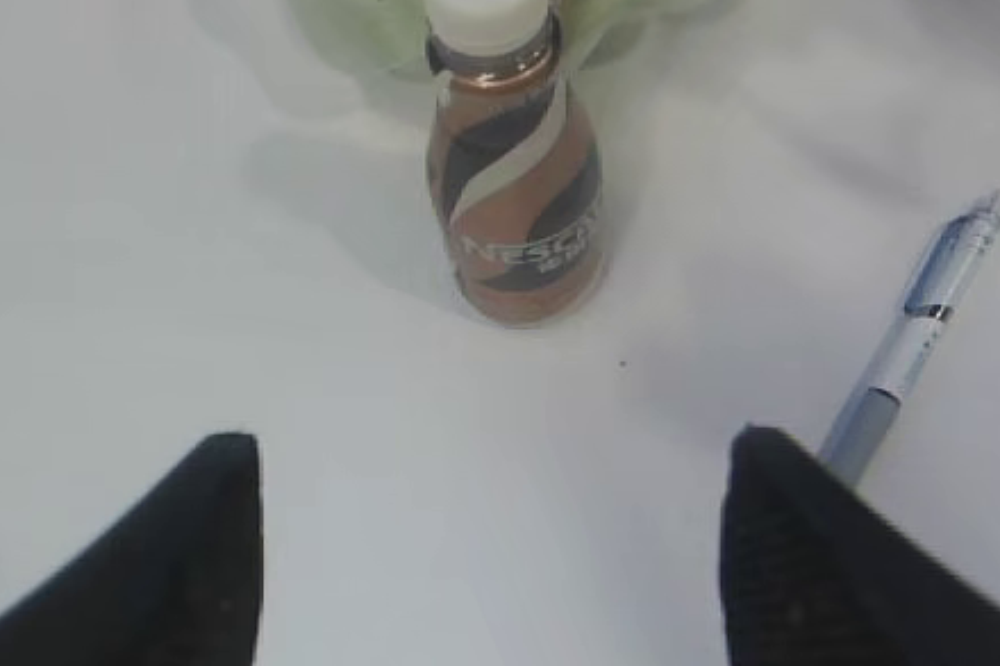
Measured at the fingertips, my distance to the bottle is 20.4 centimeters.
